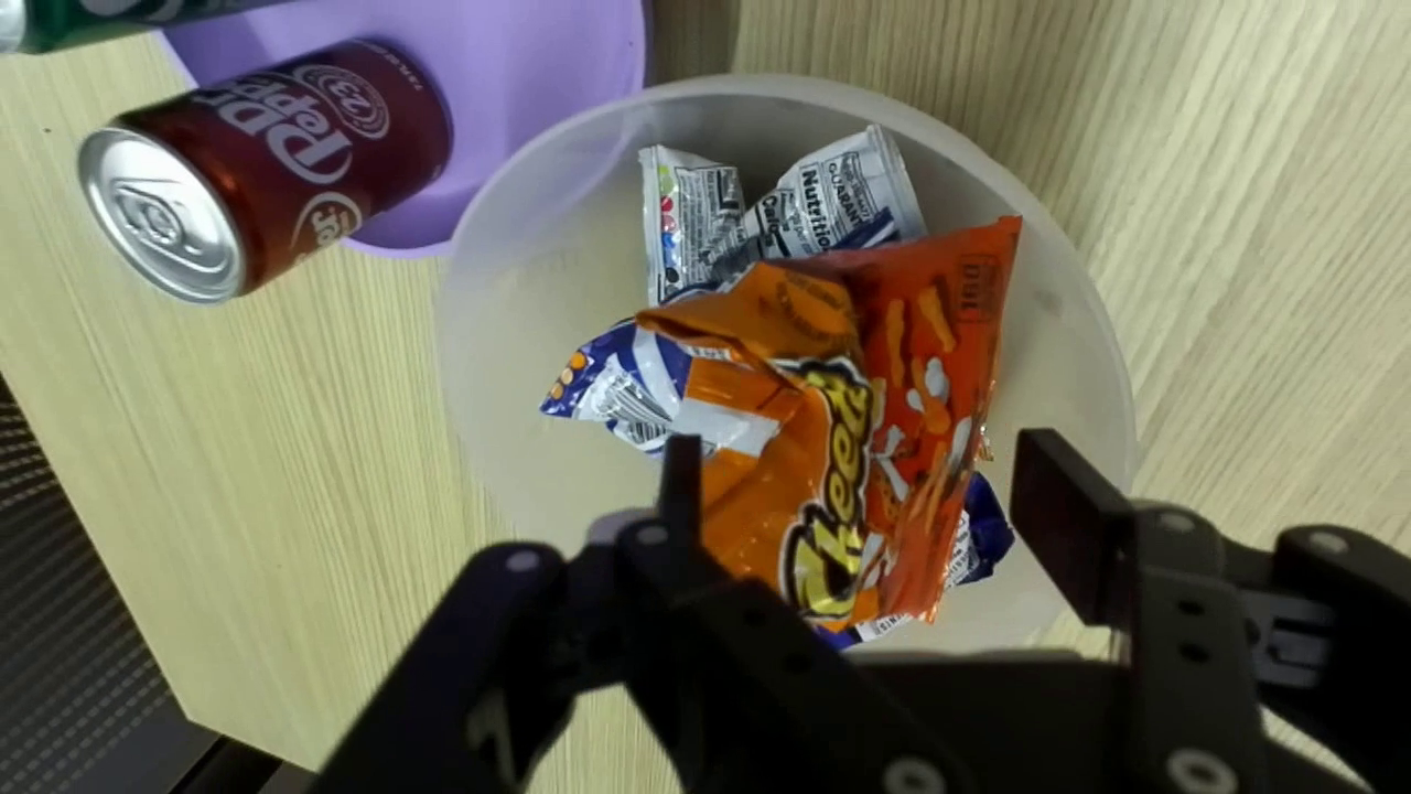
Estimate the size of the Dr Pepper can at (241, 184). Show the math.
Actual size ≈ 11.3 cm
Edges: (104, 229), (449, 118)
Apparent size = √((449 - 104)² + (229 - 118)²) = 362 px
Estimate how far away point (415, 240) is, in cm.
31.1
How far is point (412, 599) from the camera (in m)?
0.51
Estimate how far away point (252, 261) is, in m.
0.23
